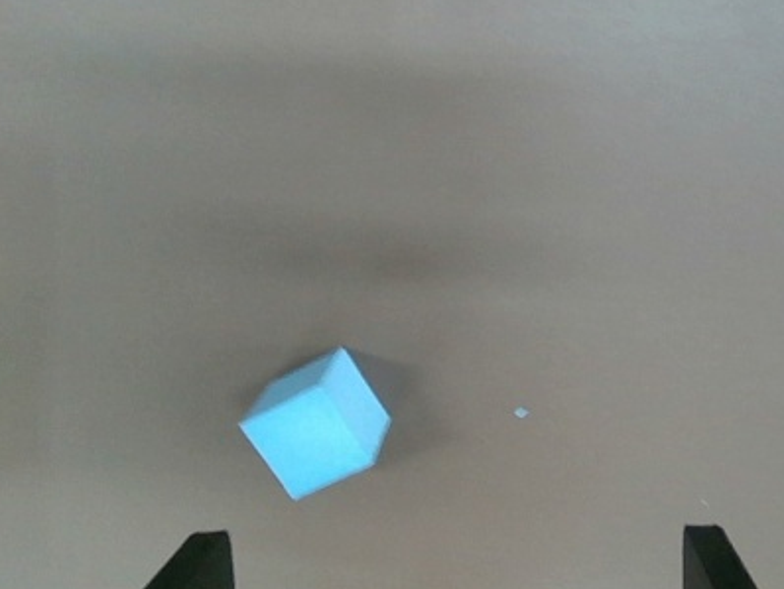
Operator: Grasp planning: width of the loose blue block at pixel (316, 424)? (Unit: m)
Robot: I'd estimate 0.08 m.
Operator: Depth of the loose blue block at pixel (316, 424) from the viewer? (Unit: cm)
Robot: Its depth is about 46 cm.
